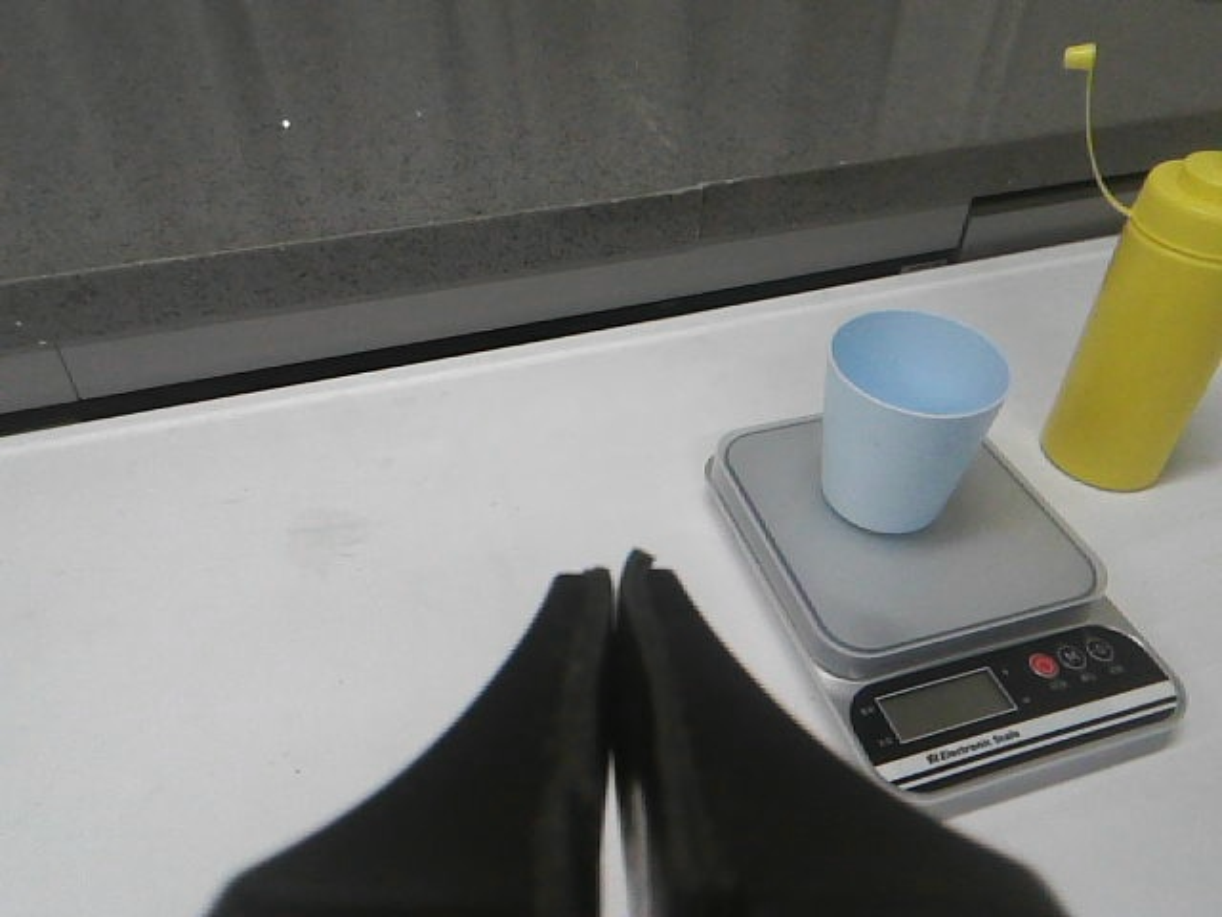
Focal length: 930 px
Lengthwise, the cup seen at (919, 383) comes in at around ten centimetres.
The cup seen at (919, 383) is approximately seven centimetres in width.
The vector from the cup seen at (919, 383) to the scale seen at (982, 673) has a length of thirteen centimetres.
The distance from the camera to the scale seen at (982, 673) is forty centimetres.
